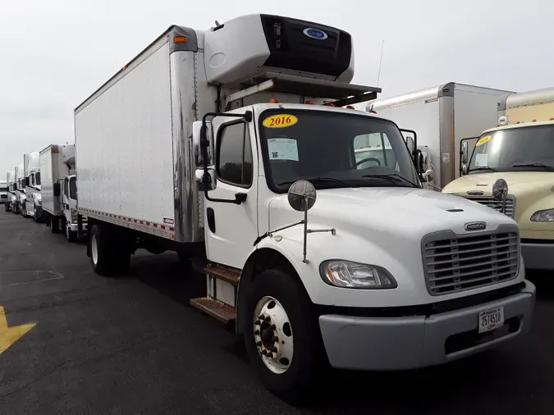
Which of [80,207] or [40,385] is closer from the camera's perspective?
[40,385]

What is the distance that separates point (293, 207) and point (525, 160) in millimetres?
5792

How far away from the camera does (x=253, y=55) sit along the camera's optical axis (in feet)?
15.8

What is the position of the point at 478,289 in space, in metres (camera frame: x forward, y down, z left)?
(3.38, 0.59, -1.45)

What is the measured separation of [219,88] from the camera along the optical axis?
5367 mm

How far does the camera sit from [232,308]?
4.67 meters

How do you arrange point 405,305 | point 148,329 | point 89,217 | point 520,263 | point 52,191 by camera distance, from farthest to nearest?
point 52,191 → point 89,217 → point 148,329 → point 520,263 → point 405,305

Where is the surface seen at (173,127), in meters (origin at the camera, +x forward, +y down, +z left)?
(5.32, -0.90, 1.17)

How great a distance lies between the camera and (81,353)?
4.86 m

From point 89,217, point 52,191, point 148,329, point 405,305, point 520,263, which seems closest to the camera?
point 405,305

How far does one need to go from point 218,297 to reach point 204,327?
2.72 feet

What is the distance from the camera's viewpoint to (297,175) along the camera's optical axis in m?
4.19

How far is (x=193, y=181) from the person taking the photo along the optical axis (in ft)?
17.3

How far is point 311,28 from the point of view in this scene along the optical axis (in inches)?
207

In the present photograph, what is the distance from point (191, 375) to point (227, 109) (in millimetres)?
2873

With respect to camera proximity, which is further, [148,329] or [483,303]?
[148,329]

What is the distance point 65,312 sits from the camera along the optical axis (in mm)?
6523

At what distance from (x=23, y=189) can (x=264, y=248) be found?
31.5 metres

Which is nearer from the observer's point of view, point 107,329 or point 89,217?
point 107,329

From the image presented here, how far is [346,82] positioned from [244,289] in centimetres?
316

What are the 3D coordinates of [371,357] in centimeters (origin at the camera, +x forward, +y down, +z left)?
(307, 98, -62)

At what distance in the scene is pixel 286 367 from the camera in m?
3.57

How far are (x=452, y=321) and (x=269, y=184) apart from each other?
1863 mm
